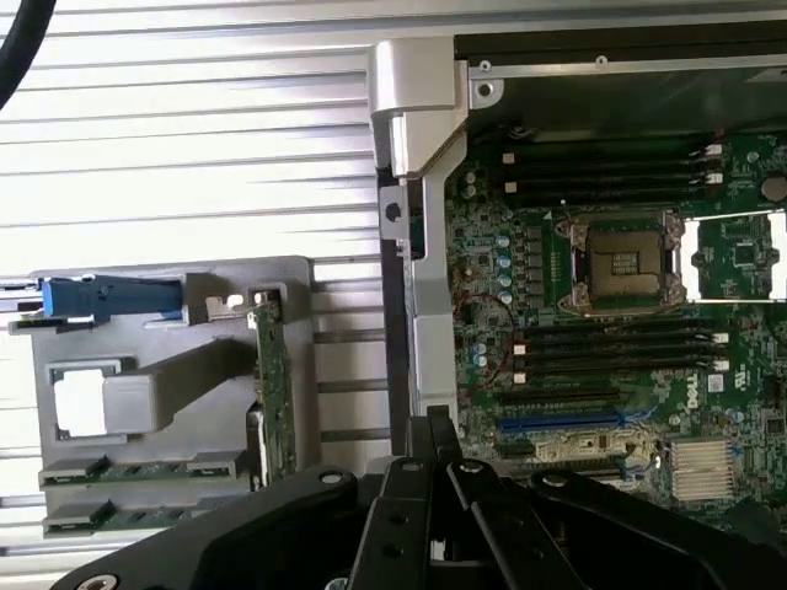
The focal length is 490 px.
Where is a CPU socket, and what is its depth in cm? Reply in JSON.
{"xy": [624, 271], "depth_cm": 35.6}
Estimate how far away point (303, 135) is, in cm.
37.4
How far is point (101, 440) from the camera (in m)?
0.364
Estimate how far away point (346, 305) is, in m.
0.380
